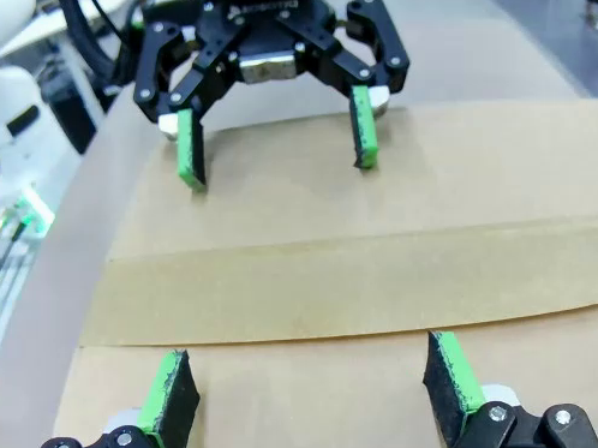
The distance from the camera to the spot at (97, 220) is 0.40 metres.
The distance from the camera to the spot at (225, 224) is 0.20 metres.
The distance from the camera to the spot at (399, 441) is 0.12 metres.
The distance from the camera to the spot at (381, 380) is 0.14 metres.
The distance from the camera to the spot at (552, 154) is 0.20 metres.
